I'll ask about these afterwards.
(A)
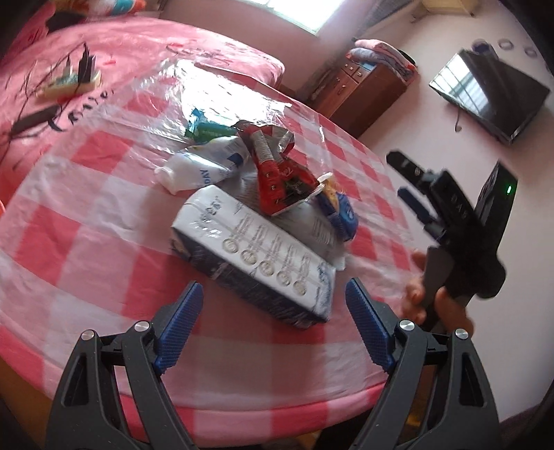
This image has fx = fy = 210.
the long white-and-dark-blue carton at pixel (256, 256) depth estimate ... 5.6 inches.
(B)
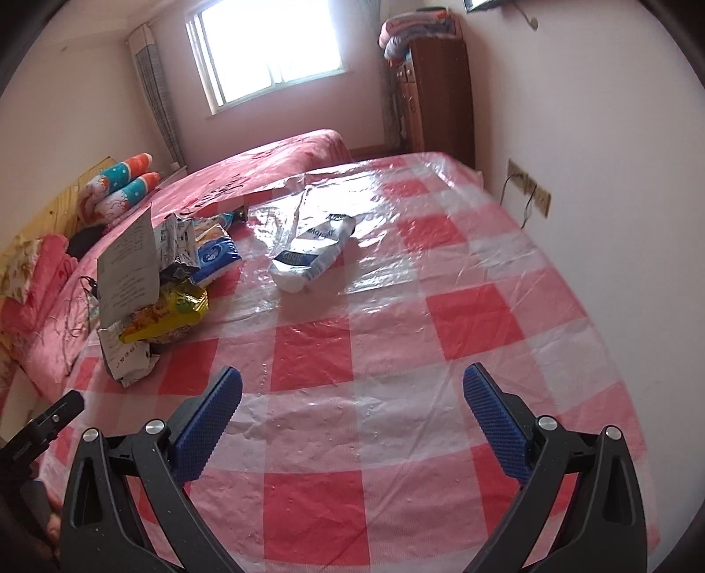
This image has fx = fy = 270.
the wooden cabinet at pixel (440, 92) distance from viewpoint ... 43.4 inches.
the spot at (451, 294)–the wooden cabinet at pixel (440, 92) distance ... 57.0 inches.
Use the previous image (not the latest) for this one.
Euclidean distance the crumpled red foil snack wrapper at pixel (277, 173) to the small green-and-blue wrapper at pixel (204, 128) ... 4.0 inches.
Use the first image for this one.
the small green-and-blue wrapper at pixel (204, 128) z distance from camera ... 8.1 inches.
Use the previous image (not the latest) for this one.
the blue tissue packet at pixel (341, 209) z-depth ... 8.9 inches.
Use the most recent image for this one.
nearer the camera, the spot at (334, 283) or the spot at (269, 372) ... The spot at (269, 372).
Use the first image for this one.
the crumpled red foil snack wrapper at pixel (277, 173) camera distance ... 7.2 inches.
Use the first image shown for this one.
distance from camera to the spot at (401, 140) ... 42.8 inches.
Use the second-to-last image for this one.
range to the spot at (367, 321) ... 3.2 inches.
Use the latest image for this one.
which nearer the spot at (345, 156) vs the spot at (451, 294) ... The spot at (451, 294).
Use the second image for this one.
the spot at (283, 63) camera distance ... 72.4 inches.
